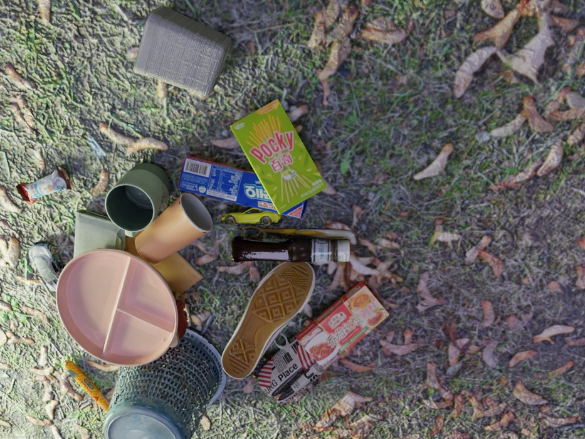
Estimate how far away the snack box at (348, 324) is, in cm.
100.8
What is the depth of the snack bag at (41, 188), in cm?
101.3
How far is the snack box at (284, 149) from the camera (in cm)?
88.0
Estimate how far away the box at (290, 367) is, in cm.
107.0
